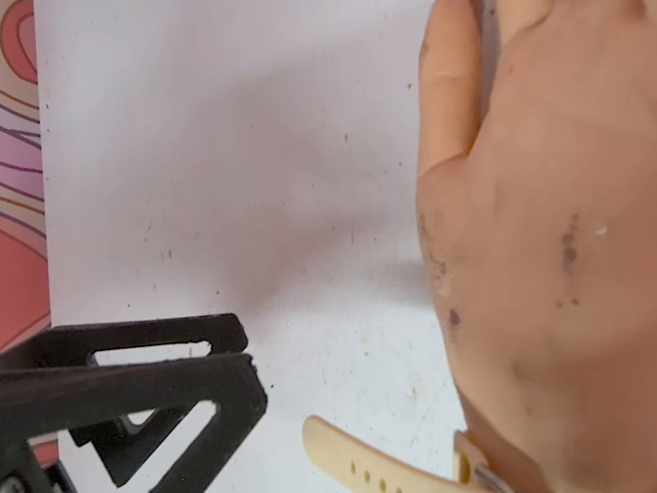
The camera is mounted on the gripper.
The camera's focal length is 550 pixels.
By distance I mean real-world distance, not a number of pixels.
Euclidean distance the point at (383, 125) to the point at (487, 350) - 10.3 centimetres.
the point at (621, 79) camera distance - 10.5 centimetres.
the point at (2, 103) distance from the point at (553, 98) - 63.0 centimetres.
